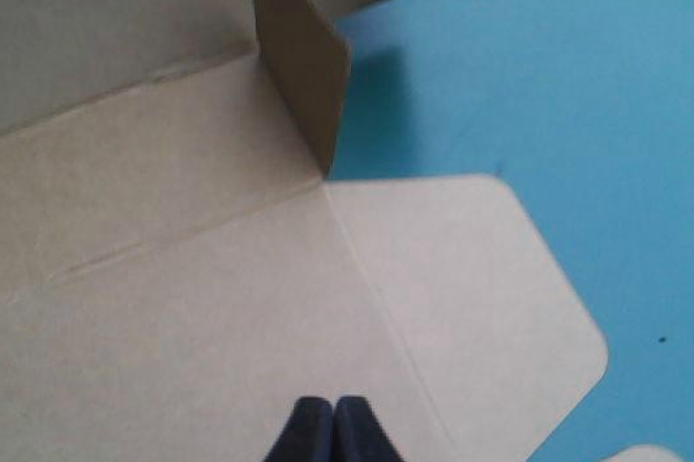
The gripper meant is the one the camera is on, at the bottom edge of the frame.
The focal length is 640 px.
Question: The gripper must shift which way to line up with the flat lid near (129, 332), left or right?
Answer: left

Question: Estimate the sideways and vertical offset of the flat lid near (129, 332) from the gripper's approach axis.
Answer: left: 9.9 centimeters, then down: 6.8 centimeters

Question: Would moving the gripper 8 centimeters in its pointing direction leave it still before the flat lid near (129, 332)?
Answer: yep

